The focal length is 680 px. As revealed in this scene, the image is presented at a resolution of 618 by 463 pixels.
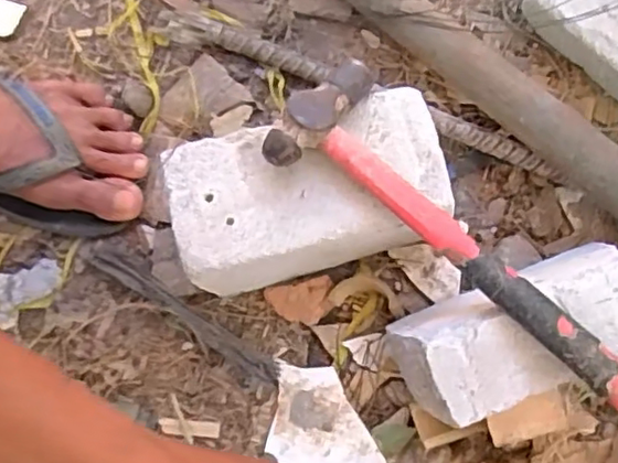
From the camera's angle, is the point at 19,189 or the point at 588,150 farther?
the point at 19,189

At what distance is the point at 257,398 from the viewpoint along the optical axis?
56.1 cm

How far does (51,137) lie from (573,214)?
1.436 feet

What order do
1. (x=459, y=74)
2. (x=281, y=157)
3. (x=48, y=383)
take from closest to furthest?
1. (x=48, y=383)
2. (x=281, y=157)
3. (x=459, y=74)

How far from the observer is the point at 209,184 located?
0.500 meters

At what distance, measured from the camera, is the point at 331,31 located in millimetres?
613

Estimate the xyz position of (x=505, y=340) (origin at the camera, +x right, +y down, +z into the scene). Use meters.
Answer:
(0.134, 0.074, 0.452)

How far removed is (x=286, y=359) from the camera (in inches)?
22.37

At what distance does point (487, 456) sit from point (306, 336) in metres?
0.174

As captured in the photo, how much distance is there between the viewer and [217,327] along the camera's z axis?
0.570 meters

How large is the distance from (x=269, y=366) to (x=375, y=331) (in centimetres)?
8.9

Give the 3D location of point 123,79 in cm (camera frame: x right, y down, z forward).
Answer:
(-16.1, -13.5, 63.2)

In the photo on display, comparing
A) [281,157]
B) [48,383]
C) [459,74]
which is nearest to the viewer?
[48,383]

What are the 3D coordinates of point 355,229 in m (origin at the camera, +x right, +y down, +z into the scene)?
(0.034, -0.001, 0.485)

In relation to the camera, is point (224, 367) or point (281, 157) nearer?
point (281, 157)

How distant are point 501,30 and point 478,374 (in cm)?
32.4

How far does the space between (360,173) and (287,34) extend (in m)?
0.211

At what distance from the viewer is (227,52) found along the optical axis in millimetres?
619

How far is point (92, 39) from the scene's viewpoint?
0.645 metres

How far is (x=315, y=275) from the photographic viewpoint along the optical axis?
563mm

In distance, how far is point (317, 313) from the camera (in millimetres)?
568

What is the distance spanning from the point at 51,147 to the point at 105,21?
14.1 centimetres

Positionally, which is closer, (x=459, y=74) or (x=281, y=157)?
(x=281, y=157)
